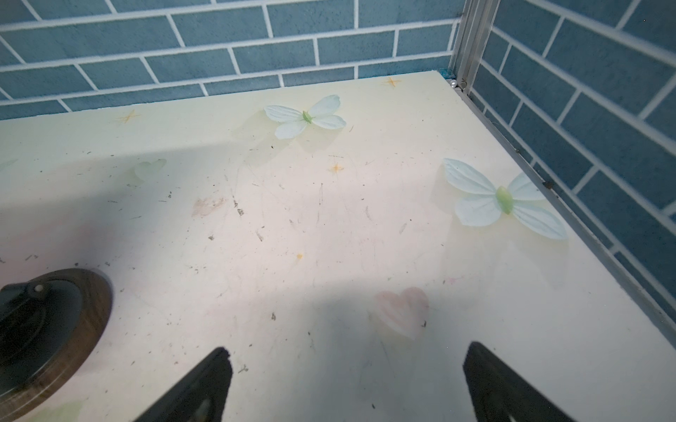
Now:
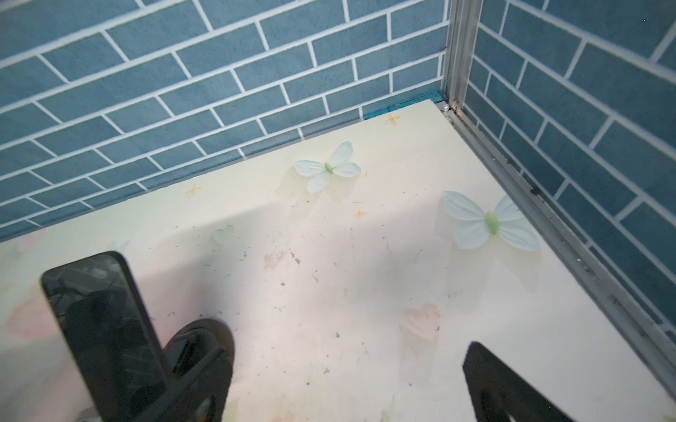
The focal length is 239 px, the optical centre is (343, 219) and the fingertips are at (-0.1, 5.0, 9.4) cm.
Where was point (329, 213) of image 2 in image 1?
[297, 163]
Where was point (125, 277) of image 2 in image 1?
out of view
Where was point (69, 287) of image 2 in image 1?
out of view
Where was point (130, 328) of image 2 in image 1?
out of view
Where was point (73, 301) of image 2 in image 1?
out of view
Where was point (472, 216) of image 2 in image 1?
[480, 190]
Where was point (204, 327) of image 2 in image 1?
[69, 280]
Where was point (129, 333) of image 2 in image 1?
out of view
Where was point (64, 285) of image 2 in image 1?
out of view
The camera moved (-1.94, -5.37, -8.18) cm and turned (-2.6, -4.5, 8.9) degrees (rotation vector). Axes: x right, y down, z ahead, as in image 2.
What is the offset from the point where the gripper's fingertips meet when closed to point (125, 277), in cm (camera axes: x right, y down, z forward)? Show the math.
Same point in image 1: out of view, so can't triangulate
Estimated depth ≈ 18.0 cm
Right of the camera ≈ -16.5 cm
Down from the camera ≈ 4.0 cm
From the fingertips = (right, down, depth) − fingertips = (-16.5, 4.0, 18.0) − (-0.1, 5.0, 9.4) = (-16.4, -1.0, 8.6) cm
Between the fingers? no
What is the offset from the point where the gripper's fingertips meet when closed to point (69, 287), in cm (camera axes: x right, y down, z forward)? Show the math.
Same point in image 1: out of view, so can't triangulate
Estimated depth ≈ 18.2 cm
Right of the camera ≈ -21.1 cm
Down from the camera ≈ 4.8 cm
From the fingertips = (right, down, depth) − fingertips = (-21.1, 4.8, 18.2) − (-0.1, 5.0, 9.4) = (-21.0, -0.2, 8.8) cm
Between the fingers? no
